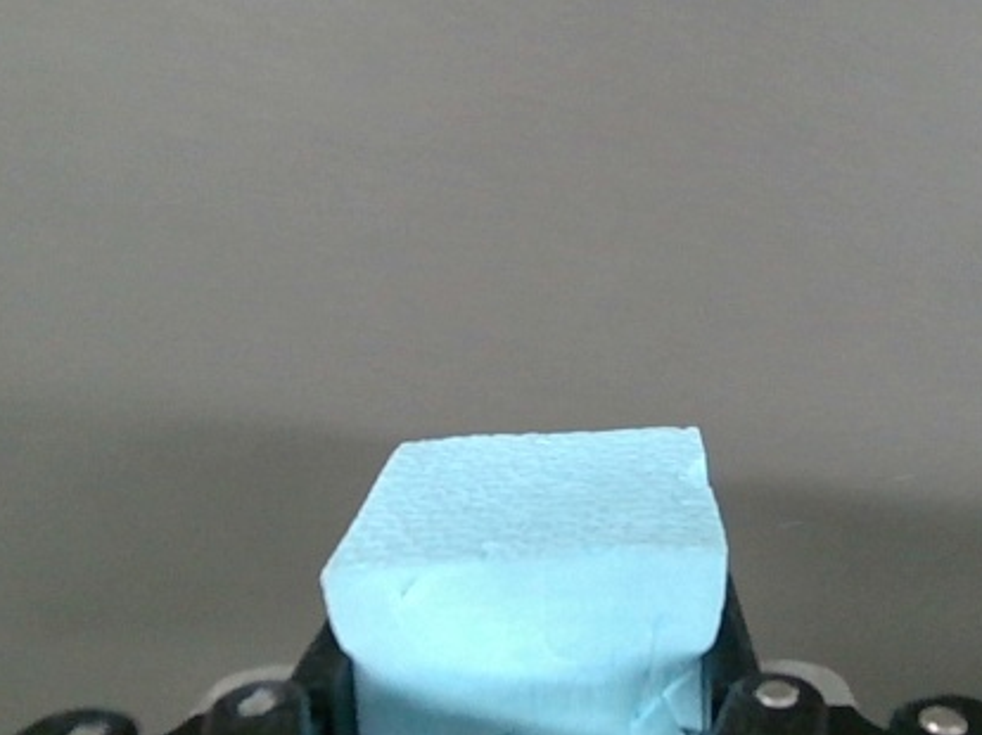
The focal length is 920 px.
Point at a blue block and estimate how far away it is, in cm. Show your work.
Pixel: (525, 586)
Endpoints: (345, 649), (705, 649)
Size in pixels = 705 - 345 = 360 px
Actual size ≈ 5.1 cm
Distance = focal length · actual size / size in pixels = 920 · 5.1 / 360 = 13.0 cm
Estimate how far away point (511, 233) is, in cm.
32.2
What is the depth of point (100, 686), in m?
0.336
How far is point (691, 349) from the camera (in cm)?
32.5
